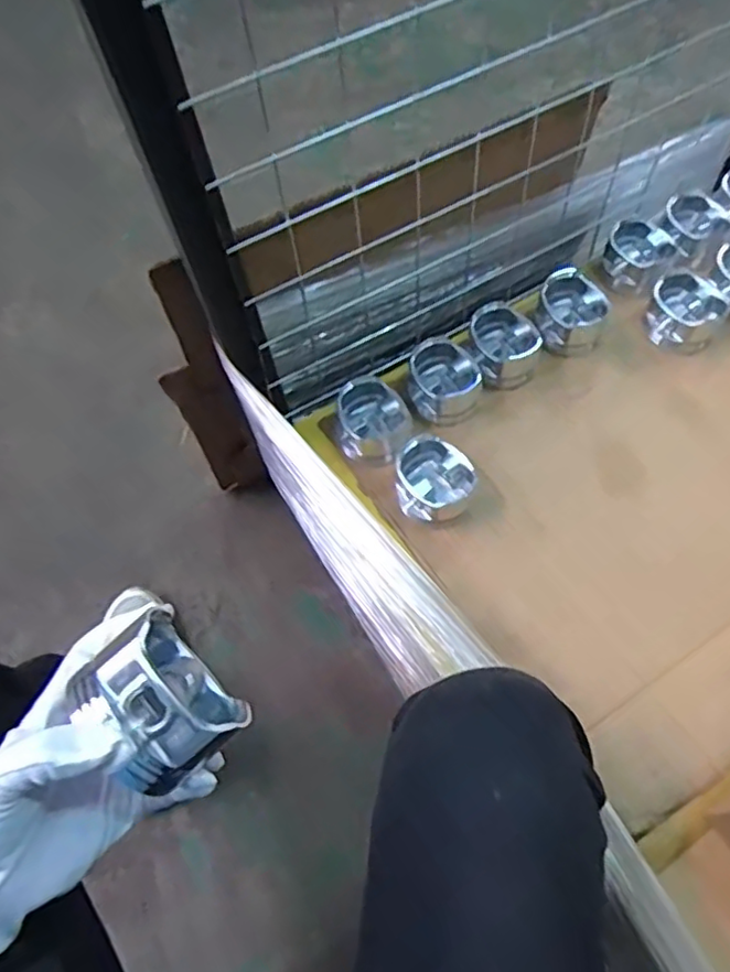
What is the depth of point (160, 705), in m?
0.306
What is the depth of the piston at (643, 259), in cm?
76.4
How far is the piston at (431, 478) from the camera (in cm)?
64.9
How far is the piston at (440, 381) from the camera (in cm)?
70.0
